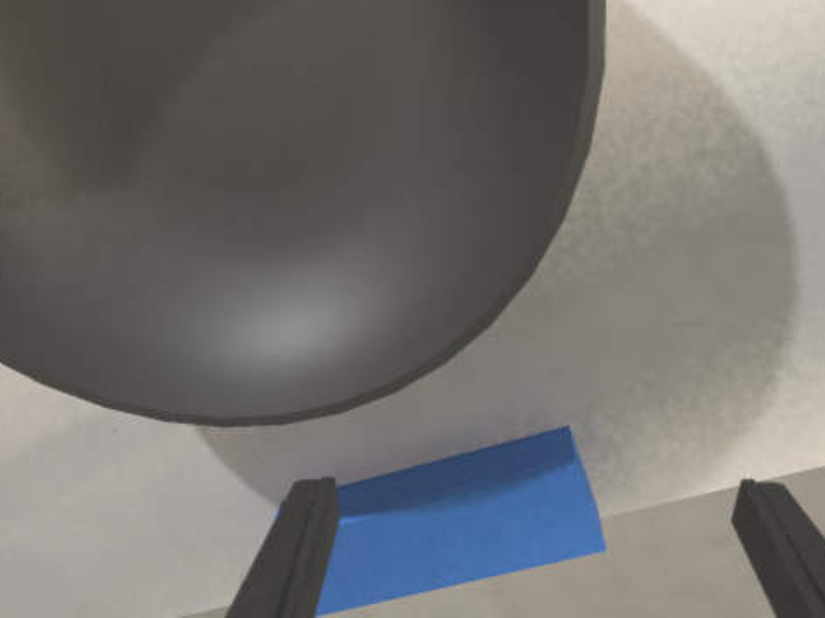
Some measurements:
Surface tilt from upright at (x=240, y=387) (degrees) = 27
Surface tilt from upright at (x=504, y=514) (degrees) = 90
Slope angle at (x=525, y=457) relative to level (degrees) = 90
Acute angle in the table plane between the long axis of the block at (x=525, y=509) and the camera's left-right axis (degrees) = 22
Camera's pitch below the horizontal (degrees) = 63
